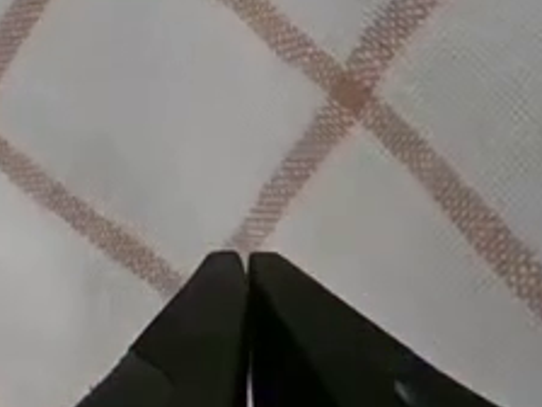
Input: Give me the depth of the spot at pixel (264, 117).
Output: Estimated at 152 millimetres.
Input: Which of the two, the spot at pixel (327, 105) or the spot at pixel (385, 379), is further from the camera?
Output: The farther one is the spot at pixel (327, 105).
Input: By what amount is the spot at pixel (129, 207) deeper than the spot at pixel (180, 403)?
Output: 104 millimetres.
